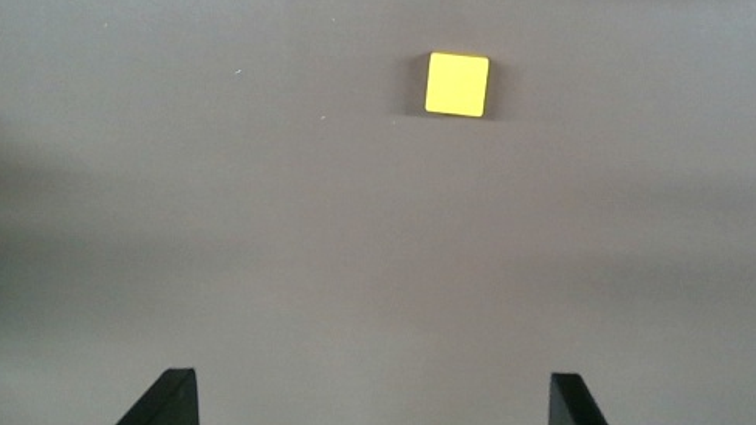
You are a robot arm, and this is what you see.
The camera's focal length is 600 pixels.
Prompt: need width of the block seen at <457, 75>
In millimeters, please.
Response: 49 mm

